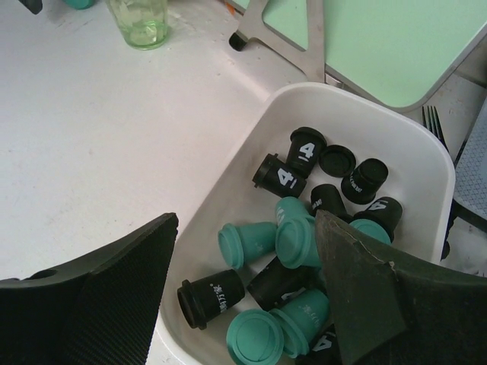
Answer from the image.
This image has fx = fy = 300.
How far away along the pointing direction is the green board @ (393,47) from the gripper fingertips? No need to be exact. 18 centimetres.
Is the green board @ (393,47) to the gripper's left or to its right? Right.
